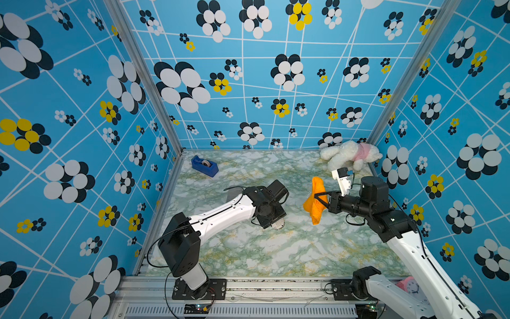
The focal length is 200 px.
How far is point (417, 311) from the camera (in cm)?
47.9
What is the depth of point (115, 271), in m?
0.741
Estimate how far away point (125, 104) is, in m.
0.788
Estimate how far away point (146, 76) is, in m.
0.884
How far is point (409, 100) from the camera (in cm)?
90.8
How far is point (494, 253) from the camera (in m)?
0.582
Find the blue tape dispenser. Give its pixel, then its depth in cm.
(210, 168), 107.2 cm
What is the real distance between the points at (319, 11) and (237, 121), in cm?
61.1
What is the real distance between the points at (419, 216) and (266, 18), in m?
1.046
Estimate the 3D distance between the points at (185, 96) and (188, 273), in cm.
82.6
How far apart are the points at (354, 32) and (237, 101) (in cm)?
58.4
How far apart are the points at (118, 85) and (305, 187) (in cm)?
94.6
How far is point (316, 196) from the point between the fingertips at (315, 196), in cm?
1.2
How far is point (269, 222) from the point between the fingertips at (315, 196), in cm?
19.4
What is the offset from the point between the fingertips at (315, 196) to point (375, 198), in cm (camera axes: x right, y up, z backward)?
11.5, 1.9, 17.8
